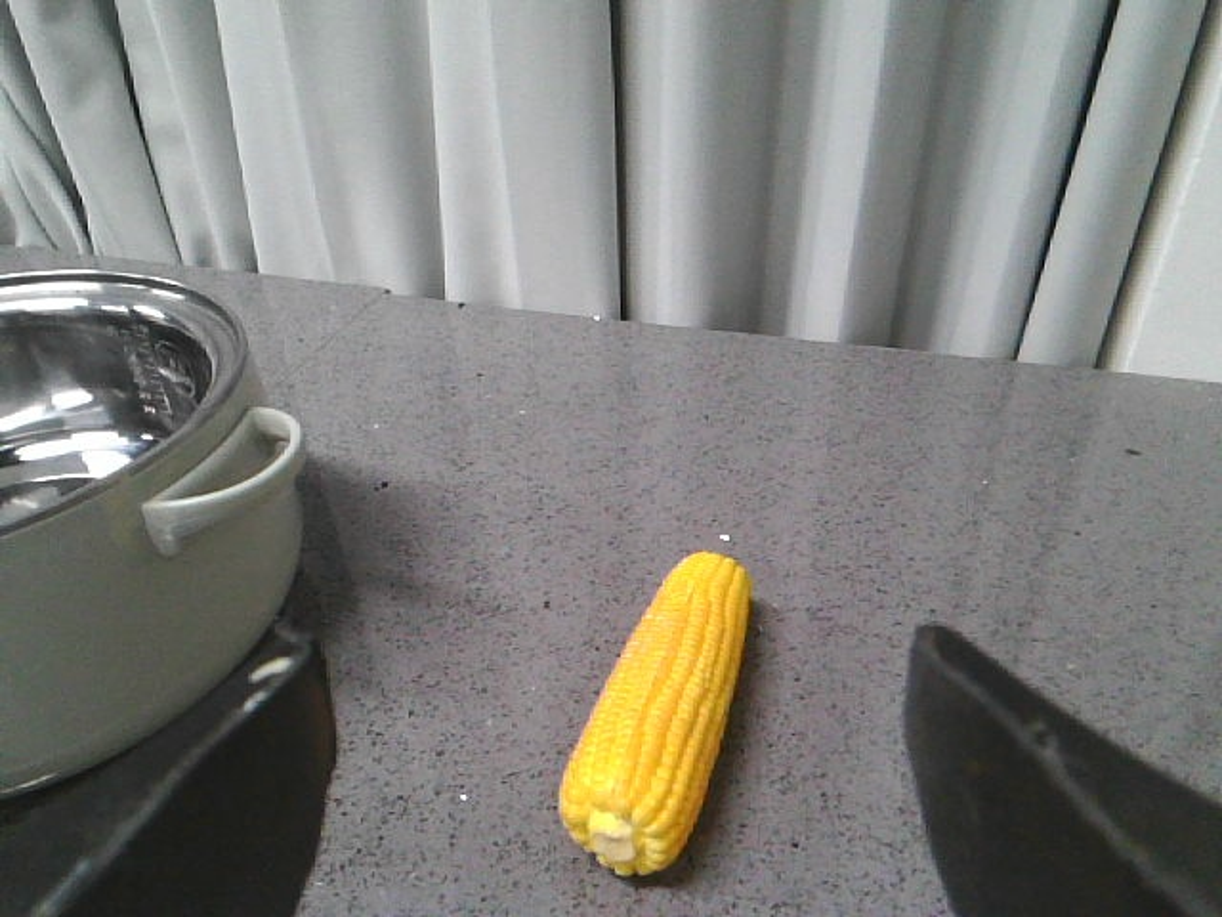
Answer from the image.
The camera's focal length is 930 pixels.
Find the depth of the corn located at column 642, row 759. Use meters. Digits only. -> 0.337
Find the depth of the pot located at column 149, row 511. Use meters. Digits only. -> 0.341
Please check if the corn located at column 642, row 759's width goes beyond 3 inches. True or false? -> False
